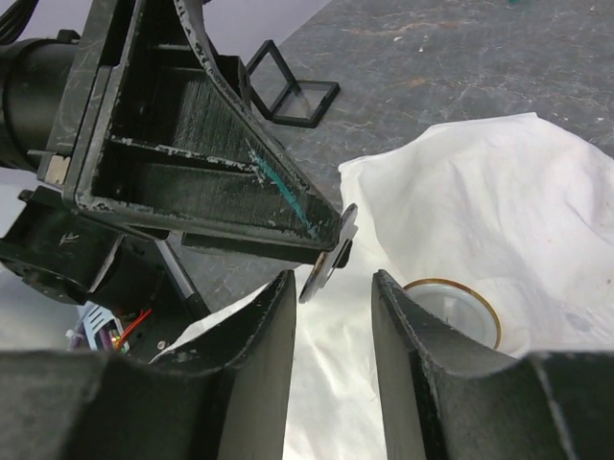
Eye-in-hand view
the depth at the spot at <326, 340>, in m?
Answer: about 0.333 m
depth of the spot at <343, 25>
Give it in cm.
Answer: about 59.0 cm
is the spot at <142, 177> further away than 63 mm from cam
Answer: yes
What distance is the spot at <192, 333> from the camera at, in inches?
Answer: about 15.3 in
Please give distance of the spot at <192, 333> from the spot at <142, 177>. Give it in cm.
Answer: about 27.1 cm
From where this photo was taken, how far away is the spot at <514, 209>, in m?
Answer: about 0.263 m
